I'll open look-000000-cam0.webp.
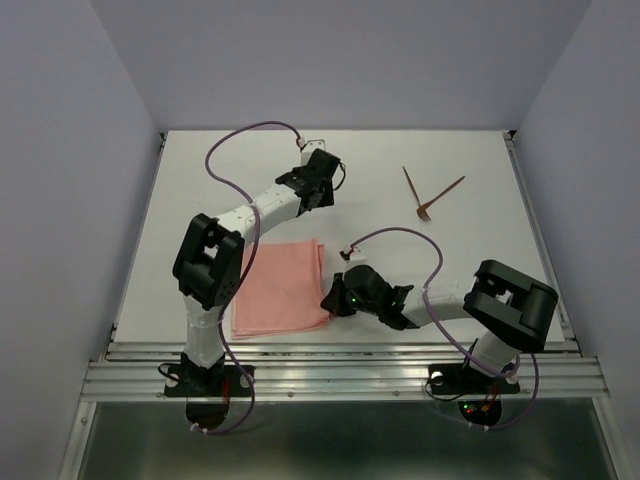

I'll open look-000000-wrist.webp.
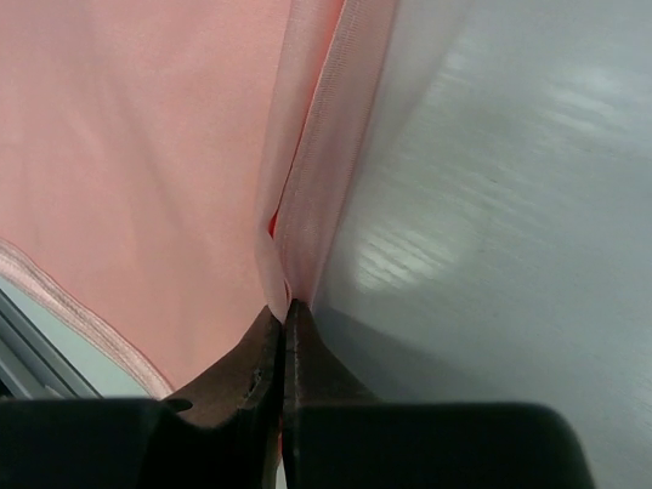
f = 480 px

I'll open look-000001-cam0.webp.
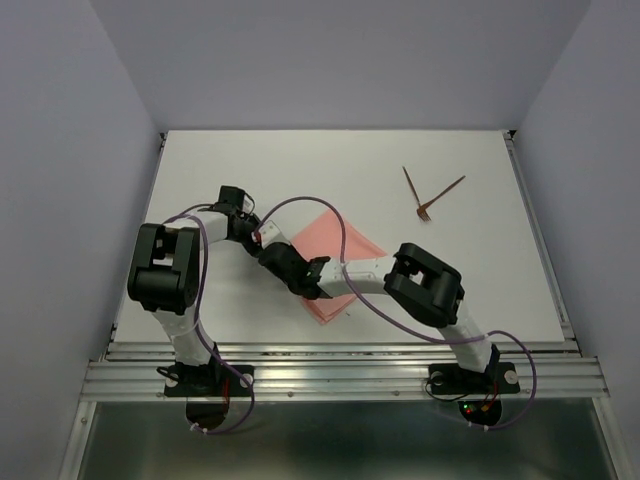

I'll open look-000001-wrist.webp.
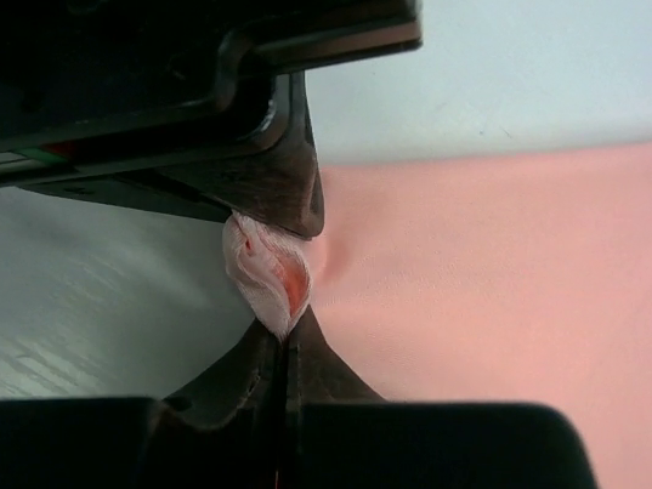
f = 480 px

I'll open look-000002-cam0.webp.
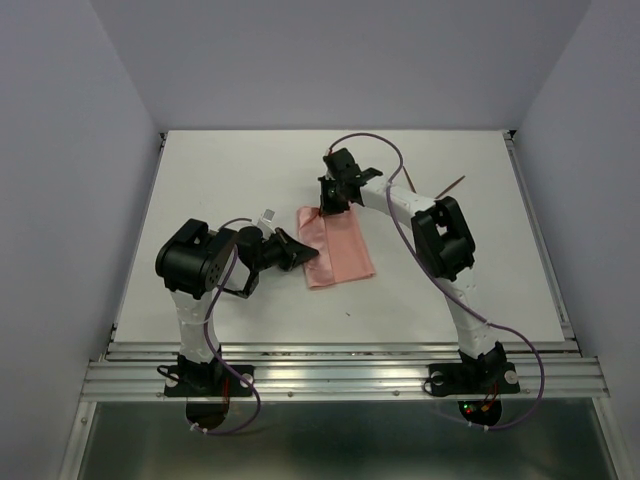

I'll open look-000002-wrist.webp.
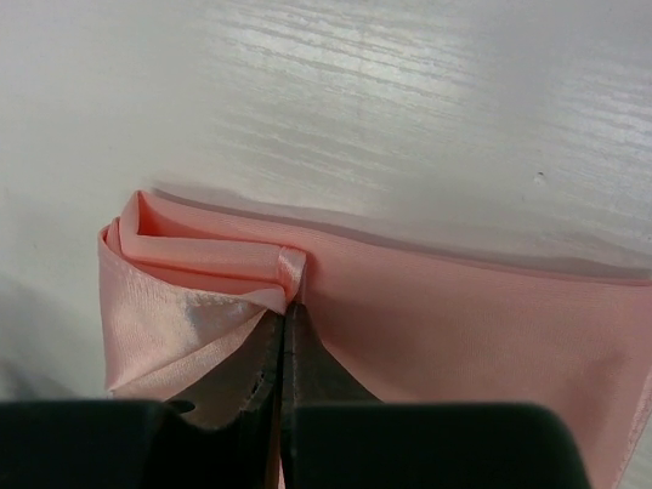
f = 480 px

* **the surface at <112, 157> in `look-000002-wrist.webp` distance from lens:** 16.5 cm
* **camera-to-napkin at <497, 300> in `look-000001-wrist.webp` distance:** 17.5 cm
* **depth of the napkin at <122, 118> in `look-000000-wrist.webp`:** 17.9 cm
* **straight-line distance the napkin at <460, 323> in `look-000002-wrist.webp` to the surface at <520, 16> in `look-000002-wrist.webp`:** 7.6 cm
